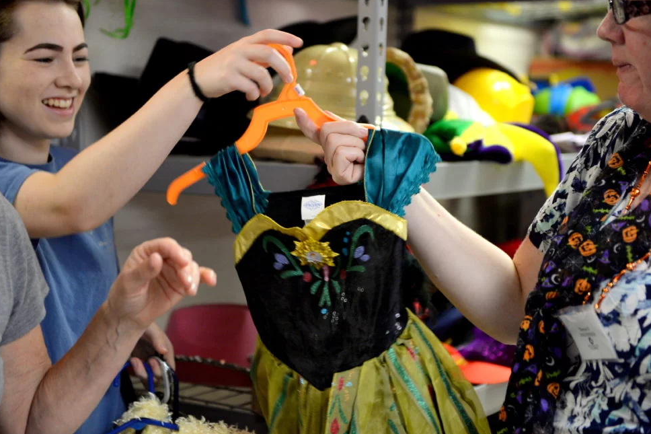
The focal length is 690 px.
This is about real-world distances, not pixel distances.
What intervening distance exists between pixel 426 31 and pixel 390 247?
1.05m

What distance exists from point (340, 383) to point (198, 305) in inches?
35.0

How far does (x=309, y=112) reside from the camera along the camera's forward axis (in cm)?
90

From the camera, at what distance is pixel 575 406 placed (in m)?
0.79

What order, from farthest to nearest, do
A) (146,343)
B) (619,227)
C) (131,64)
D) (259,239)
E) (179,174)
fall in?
(131,64), (179,174), (146,343), (259,239), (619,227)

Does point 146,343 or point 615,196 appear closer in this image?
point 615,196

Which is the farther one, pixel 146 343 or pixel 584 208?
pixel 146 343

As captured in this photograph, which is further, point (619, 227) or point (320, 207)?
point (320, 207)

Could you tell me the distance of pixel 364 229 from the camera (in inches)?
35.0

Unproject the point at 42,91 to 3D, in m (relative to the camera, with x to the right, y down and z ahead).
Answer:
(-0.41, -0.18, 0.99)

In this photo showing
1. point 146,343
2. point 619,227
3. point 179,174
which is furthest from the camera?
point 179,174

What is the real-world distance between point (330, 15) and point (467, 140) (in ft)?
2.70

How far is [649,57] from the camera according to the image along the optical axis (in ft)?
2.52

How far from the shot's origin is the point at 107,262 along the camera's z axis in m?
1.09

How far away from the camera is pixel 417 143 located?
0.89 m

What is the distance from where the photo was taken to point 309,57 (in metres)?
1.28

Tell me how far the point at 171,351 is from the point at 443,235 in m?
0.50

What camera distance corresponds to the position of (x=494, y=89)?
5.52ft

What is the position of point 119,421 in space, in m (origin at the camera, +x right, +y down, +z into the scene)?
(-0.29, 0.28, 0.95)

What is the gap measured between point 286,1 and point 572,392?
1.36m

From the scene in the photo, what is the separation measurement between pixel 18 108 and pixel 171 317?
0.81m

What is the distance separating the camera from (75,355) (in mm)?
799

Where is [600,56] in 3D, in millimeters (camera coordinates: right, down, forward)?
(1004, -584, 2508)
